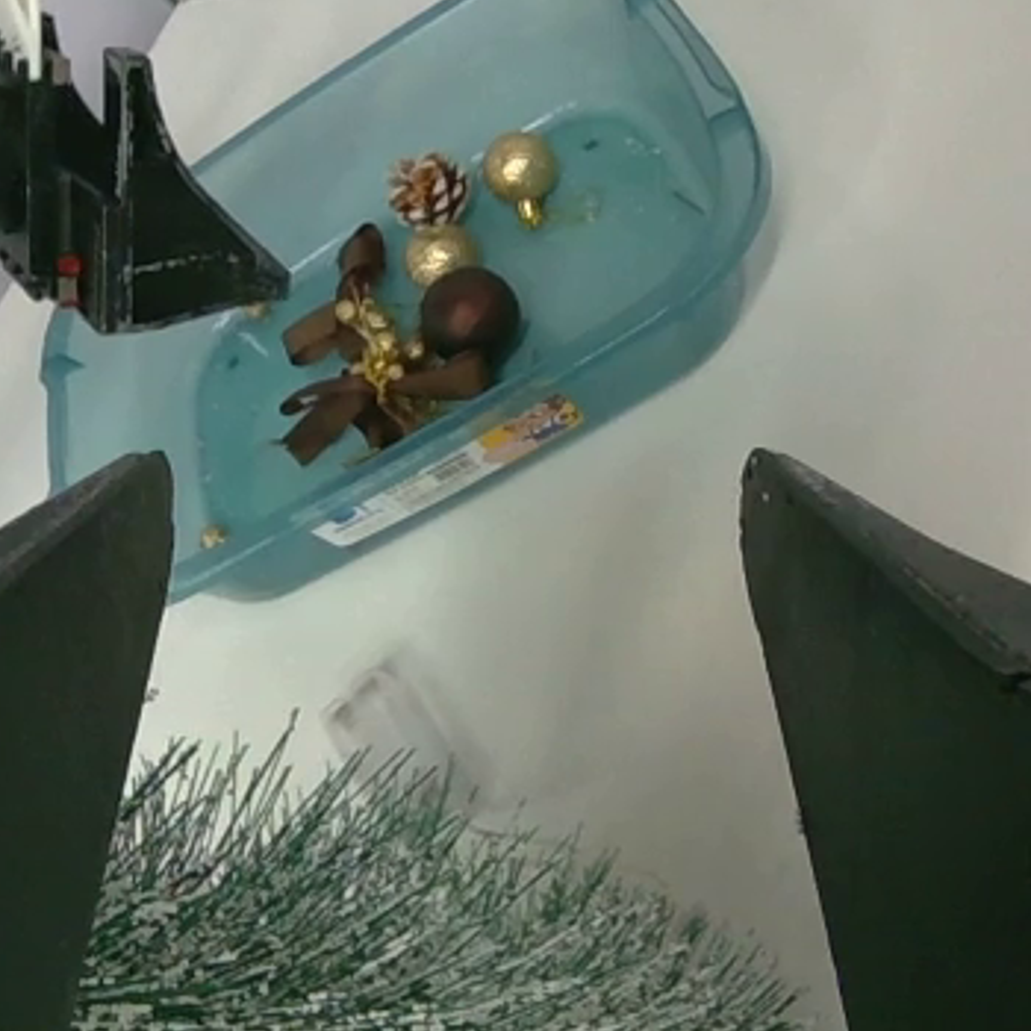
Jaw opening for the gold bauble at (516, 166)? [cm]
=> Around 3.8 cm.
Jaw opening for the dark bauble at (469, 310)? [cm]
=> Around 4.8 cm.
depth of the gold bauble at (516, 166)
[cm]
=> Around 58.3 cm.
